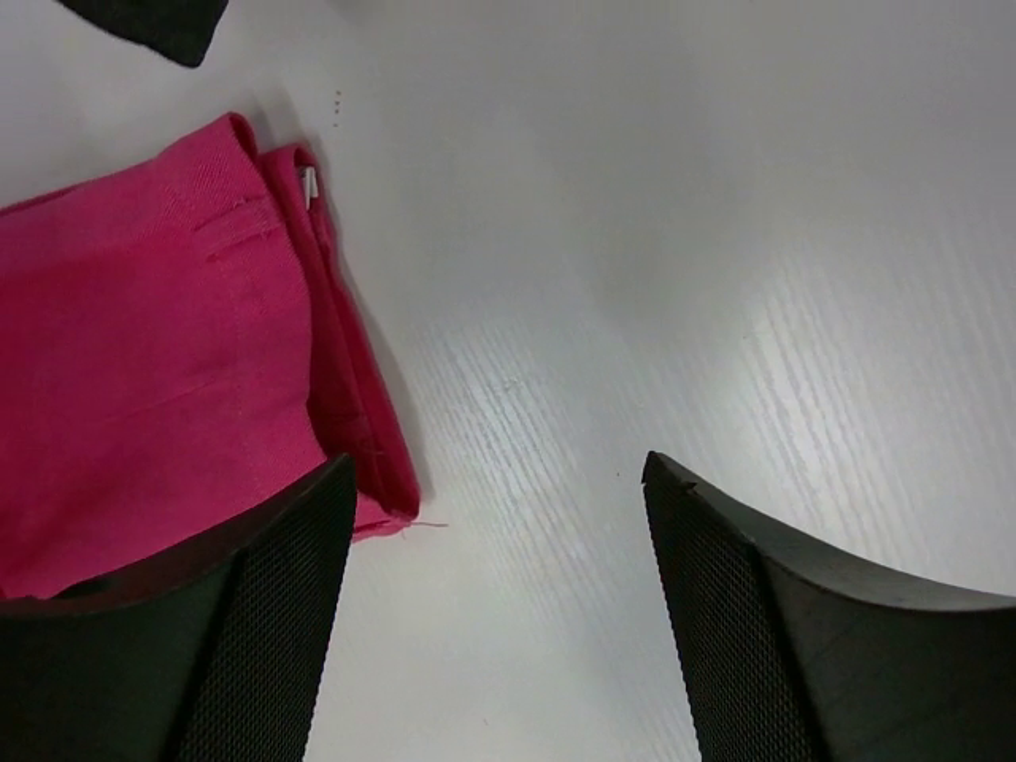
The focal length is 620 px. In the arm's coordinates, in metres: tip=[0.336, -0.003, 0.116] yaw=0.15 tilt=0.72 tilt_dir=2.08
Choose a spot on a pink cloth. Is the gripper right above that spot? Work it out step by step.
Pink cloth: pixel (178, 313)
Spot straight below the gripper: (576, 383)
Error right in the picture ≈ -0.180 m
Error up in the picture ≈ 0.025 m
Picture right, in the arm's axes = (cos(yaw), sin(yaw)) = (cos(0.15), sin(0.15)) = (0.989, 0.149)
Picture up, in the arm's axes = (-sin(yaw), cos(yaw)) = (-0.149, 0.989)
Move = error right * picture right + error up * picture up = -0.180 * (0.989, 0.149) + 0.025 * (-0.149, 0.989) = (-0.182, -0.002) m
New position = tip + move = (0.336, -0.003) + (-0.182, -0.002) = (0.154, -0.005) m
Length of the move = sqrt((-0.182)^2 + (-0.002)^2) = 0.182 m
Lined up (within 0.02 m)? 0.182 >= 0.02, so no
